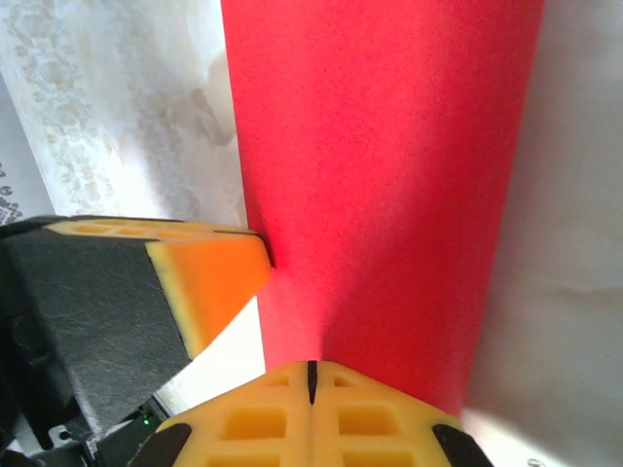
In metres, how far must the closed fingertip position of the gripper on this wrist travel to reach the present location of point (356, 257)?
0.032

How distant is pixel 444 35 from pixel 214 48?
0.078 meters

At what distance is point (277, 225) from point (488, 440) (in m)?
0.079

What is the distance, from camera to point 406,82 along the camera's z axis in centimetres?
7.0

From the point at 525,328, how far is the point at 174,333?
3.32 inches

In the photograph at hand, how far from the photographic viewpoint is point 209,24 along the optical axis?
0.374 ft

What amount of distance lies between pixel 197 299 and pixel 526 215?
8.2cm

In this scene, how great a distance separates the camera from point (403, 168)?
7.7cm

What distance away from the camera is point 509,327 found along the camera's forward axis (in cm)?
7.5

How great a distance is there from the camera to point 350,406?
7.0 centimetres

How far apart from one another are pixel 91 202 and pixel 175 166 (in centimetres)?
20.7

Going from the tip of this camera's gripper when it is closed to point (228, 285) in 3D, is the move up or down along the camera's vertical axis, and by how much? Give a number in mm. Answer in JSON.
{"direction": "up", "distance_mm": 21}

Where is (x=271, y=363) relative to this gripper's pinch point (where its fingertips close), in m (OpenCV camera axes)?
(-0.017, 0.017, 0.065)

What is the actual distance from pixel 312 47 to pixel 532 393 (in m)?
0.086

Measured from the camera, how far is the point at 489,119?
63mm

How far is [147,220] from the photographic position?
0.139 m

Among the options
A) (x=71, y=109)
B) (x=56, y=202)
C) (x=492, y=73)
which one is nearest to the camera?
(x=492, y=73)

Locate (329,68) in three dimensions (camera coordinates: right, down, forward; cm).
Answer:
(0.4, -3.7, 8.3)

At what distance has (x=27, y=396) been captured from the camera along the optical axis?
106 millimetres

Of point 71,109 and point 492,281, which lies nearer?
point 492,281

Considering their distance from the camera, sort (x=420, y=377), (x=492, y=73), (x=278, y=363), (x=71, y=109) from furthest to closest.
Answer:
1. (x=71, y=109)
2. (x=278, y=363)
3. (x=420, y=377)
4. (x=492, y=73)

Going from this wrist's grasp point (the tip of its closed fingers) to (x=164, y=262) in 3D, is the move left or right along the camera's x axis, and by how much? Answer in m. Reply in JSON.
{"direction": "left", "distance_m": 0.039}

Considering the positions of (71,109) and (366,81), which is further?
(71,109)

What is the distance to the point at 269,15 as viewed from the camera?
0.093 m

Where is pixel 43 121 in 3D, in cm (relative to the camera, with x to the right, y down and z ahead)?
(-26.2, -11.4, 37.0)

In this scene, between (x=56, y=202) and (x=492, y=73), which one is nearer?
(x=492, y=73)

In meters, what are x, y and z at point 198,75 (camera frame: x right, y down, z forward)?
(-0.038, -0.055, 0.129)
